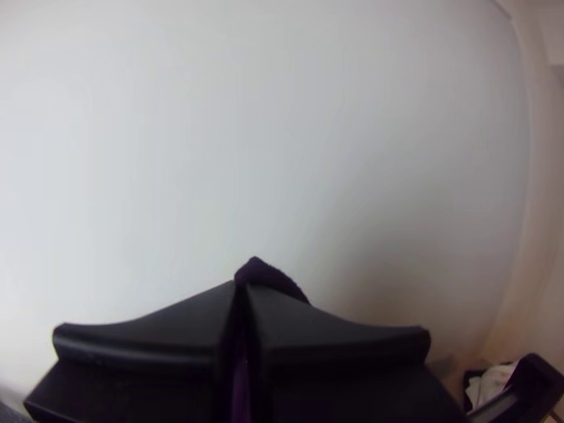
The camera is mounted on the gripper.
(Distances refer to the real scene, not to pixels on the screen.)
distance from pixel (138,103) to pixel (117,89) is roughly 2.9 cm
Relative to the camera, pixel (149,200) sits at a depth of 22.1 cm.
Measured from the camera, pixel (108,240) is 22.0 cm away.
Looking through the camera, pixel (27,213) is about 20.2 cm away.
